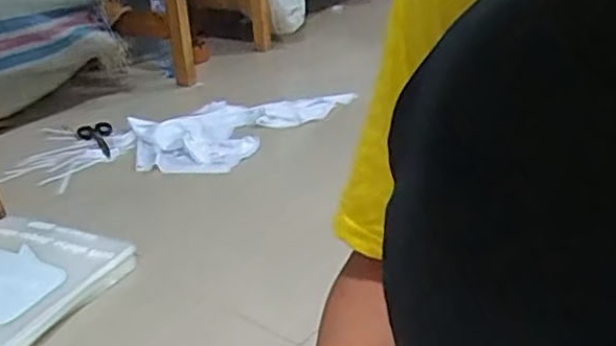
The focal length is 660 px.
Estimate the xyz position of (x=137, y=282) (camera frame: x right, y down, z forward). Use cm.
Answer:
(-24.3, 15.6, 93.1)

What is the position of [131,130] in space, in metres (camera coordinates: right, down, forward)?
(-0.381, -0.092, 1.406)

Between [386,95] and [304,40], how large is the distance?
181.2 centimetres

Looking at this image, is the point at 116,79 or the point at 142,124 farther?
the point at 116,79

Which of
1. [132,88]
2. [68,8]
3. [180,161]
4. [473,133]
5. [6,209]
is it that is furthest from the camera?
[132,88]

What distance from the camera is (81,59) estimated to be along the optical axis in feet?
5.039

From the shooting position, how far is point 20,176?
122.9 centimetres

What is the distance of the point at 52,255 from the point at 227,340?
0.926 ft

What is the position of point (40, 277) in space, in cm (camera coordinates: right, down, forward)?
(-35.5, 13.9, 86.5)

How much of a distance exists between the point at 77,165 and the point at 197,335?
0.573 metres

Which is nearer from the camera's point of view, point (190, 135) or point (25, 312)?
point (25, 312)

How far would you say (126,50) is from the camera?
1625mm

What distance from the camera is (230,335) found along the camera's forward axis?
2.806ft

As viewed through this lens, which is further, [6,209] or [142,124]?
[142,124]

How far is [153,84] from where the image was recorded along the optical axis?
1.682 metres

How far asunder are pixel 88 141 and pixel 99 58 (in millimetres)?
296

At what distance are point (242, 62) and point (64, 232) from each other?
1.022 metres

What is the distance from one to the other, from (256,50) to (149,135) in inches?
25.45

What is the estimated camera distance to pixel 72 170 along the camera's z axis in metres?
1.254

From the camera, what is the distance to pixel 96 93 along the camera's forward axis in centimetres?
164.2

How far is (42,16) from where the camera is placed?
136.2 centimetres

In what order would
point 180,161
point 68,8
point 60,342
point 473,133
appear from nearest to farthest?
point 473,133 < point 60,342 < point 180,161 < point 68,8

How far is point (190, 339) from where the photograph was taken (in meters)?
0.847
